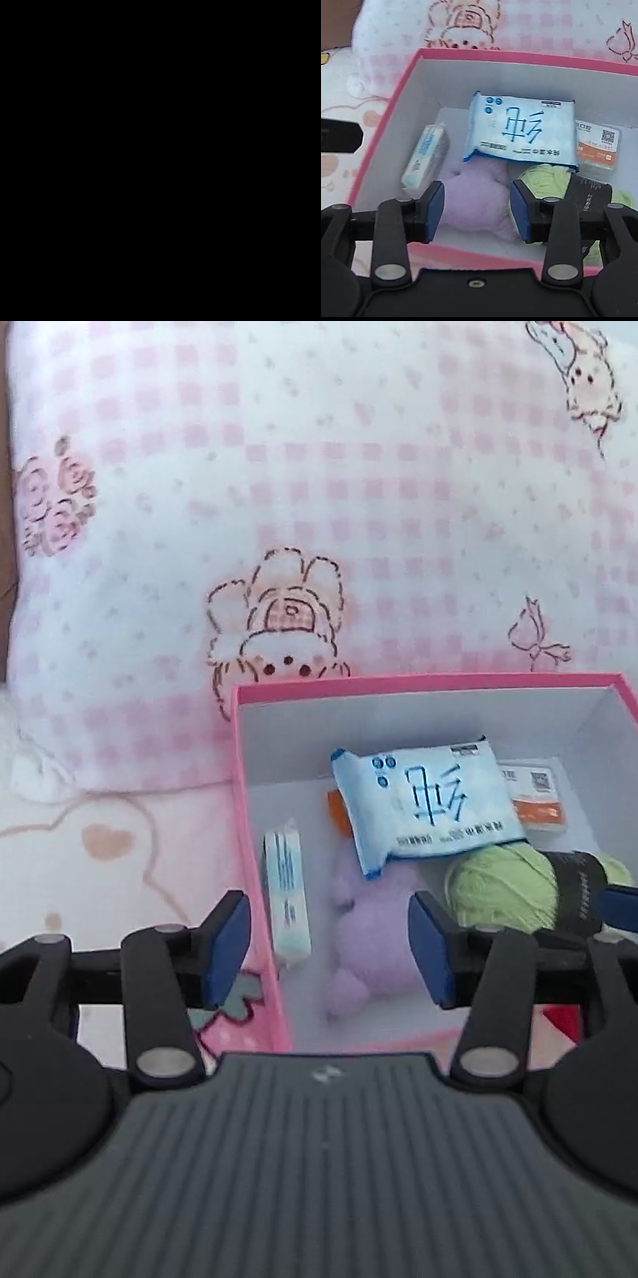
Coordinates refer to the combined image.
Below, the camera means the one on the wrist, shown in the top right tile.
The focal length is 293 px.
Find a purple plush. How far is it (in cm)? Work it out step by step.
Pixel: (475, 199)
Endpoints: (480, 231), (484, 157)
Span in pixels = √((484 - 480)² + (231 - 157)²) = 74 px
Real span ≈ 7.7 cm
Depth = focal length × real span / span in pixels = 293 × 7.7 / 74 = 30.5 cm
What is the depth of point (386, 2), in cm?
36.5
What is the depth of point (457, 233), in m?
0.296
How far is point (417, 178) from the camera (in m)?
0.296
